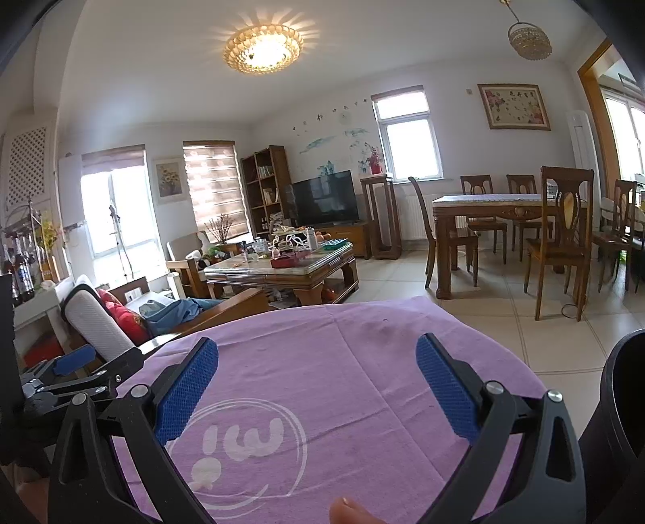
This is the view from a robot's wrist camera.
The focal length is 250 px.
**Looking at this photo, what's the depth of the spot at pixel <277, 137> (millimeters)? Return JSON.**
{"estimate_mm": 3939}

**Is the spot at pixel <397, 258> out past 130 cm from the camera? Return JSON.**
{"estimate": true}

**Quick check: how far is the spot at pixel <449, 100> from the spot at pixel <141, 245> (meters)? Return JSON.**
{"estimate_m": 4.475}

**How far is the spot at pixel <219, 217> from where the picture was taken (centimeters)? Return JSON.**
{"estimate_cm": 375.9}

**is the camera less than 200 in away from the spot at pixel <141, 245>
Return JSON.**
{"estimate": true}

